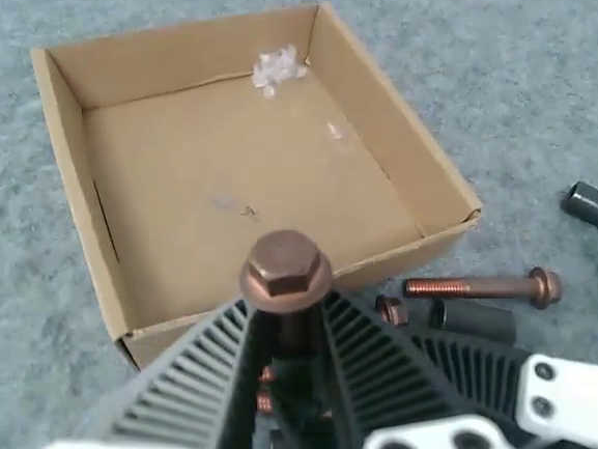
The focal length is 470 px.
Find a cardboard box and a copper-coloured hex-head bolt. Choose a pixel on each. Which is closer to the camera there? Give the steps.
Cardboard box: at (182, 165), depth ~ 24.1 cm
Copper-coloured hex-head bolt: at (286, 272), depth ~ 10.1 cm
Comparison: 10.1 < 24.1
Answer: copper-coloured hex-head bolt
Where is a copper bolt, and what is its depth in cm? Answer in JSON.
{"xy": [542, 285], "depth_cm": 22.4}
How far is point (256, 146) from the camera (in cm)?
25.4
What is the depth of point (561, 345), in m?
0.219
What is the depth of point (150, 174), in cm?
23.6
